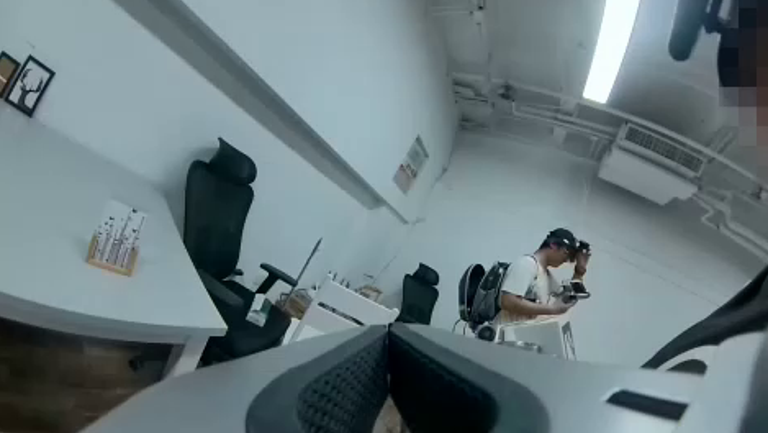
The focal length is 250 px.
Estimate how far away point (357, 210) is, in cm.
230.4
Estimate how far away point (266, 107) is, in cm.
126.9
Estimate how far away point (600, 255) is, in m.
2.04
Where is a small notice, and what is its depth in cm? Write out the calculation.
Location: (411, 161)
Endpoints: (398, 188), (423, 145)
Size in pixels = √((423 - 398)² + (188 - 145)²) = 50 px
Real size ≈ 52.3 cm
Depth = focal length × real size / size in pixels = 250 × 52.3 / 50 = 261.5 cm
